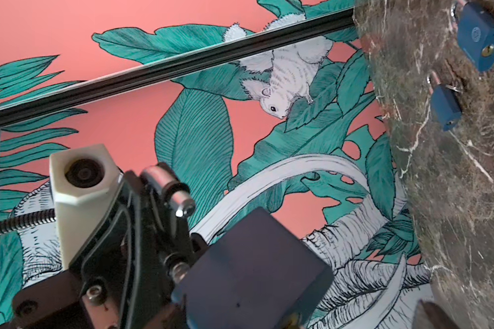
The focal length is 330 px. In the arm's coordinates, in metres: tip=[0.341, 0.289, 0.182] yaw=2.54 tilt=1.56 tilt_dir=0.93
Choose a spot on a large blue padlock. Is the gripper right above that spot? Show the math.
Large blue padlock: pixel (252, 285)
Where the gripper would land: right of the picture
Offset right in the picture ≈ 0.000 m
Offset up in the picture ≈ -0.014 m
Picture right, in the arm's axes = (cos(yaw), sin(yaw)) = (cos(2.54), sin(2.54)) = (-0.824, 0.566)
Picture up, in the arm's axes = (-sin(yaw), cos(yaw)) = (-0.566, -0.824)
Move = offset right * picture right + offset up * picture up = 0.000 * (-0.824, 0.566) + (-0.014) * (-0.566, -0.824) = (0.008, 0.012) m
Goal = tip + move = (0.341, 0.289) + (0.008, 0.012) = (0.349, 0.301) m
Length of the move = sqrt(0.008^2 + 0.012^2) = 0.014 m
Lined up (within 0.02 m)? 0.014 < 0.02, so yes
